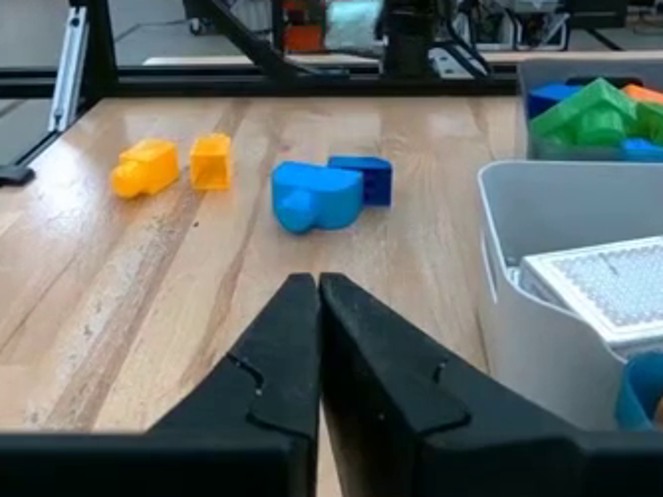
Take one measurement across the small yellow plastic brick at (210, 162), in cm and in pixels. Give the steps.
True size ≈ 4.8 cm
Edges: (210, 134), (210, 189)
Size in pixels = 189 − 134 = 55 px
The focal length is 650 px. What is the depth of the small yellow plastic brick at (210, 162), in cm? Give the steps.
Depth = focal length × true size / size in pixels = 650 × 4.8 / 55 = 56.7 cm
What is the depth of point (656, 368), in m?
0.231
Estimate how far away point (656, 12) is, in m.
3.431
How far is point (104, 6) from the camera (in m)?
0.746
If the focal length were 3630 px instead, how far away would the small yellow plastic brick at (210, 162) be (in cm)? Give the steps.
Depth = focal length × true size / size in pixels = 3630 × 4.8 / 55 = 316.8 cm
